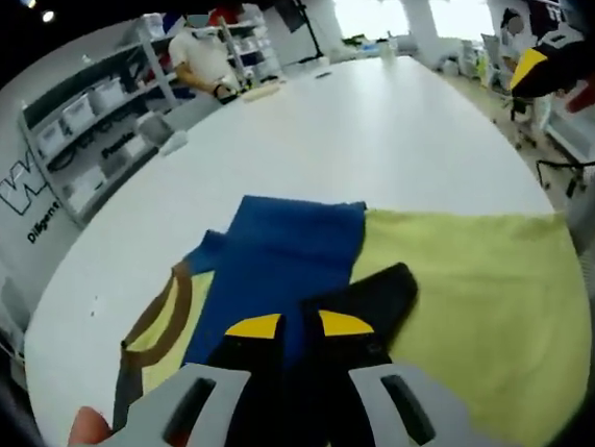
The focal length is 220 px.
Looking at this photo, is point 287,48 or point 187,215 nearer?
point 187,215

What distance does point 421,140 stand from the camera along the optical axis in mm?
276

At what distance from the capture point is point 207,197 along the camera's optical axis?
0.34 m

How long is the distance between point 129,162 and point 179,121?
1048 mm

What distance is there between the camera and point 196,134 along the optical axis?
2.566 feet

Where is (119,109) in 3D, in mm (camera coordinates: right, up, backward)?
(-1962, 1213, -1588)

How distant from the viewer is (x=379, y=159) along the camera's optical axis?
0.887ft

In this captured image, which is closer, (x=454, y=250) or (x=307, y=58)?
(x=454, y=250)

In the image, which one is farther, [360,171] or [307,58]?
[307,58]

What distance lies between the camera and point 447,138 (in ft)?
0.86

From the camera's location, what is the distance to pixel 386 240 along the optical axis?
17.7 cm

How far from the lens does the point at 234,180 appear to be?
350 millimetres

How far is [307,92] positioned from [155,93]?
2.61 m

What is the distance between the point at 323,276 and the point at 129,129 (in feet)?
9.40

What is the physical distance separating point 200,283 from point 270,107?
667 mm

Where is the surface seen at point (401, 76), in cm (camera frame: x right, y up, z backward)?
(38.0, 52.4, -60.4)

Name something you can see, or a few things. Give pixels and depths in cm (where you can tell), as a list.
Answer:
- person (200, 59): 103.8 cm
- blue garment (281, 255): 19.4 cm
- yellow-green template (479, 297)
- white table (375, 130): 33.3 cm

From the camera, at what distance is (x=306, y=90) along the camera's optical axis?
2.438 feet
